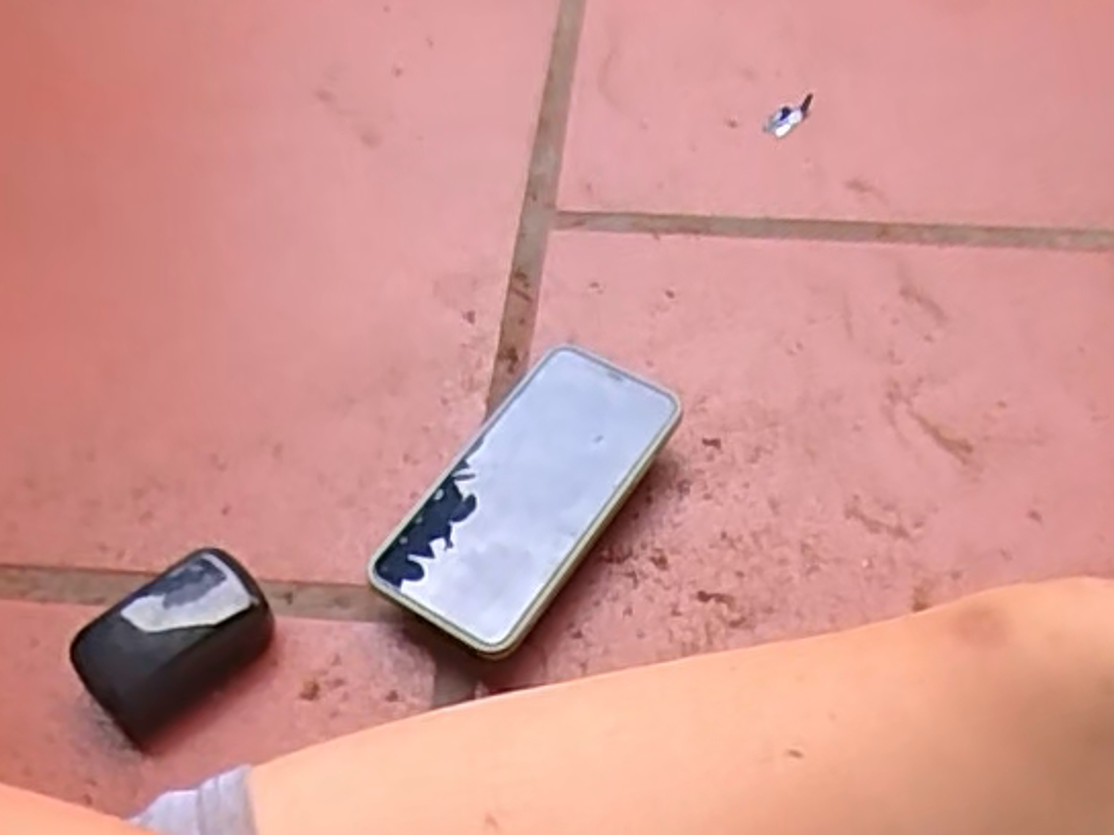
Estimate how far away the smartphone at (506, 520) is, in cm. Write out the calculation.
Edge pixels: (617, 367), (430, 623)
Real span across the line of sight ~ 14.5 cm
Span in pixels = sqrt((617 - 430)**2 + (623 - 367)**2) = 317 px
Focal length ~ 1140 px
Distance = focal length * real span / span in pixels = 1140 * 14.5 / 317 = 52.1 cm
